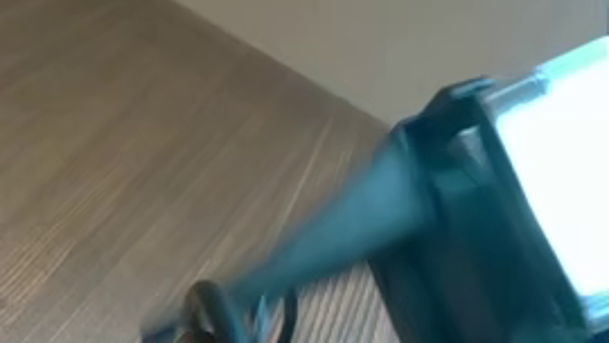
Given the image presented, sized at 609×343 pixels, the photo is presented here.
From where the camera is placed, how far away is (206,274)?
543 millimetres

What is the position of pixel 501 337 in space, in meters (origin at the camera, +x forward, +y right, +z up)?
(0.163, 0.044, -0.037)

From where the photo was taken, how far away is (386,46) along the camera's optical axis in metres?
0.810

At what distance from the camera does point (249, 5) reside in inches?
32.67

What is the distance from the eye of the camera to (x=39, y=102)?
604 millimetres

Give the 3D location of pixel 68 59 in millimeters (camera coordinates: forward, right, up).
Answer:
(670, -219, 103)

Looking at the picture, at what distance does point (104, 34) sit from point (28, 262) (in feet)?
1.053

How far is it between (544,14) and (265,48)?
11.92 inches

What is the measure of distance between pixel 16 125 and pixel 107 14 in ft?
0.751

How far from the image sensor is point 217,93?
742 mm

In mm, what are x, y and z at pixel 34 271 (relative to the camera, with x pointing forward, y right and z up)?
(472, -178, -66)

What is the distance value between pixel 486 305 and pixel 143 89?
1.858 feet

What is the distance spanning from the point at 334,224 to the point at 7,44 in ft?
1.854

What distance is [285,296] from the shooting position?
0.553 ft

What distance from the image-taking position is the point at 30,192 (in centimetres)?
52.4

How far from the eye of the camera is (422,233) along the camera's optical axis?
17.3 cm

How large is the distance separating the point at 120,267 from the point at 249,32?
410 mm

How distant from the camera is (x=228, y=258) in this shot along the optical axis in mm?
568
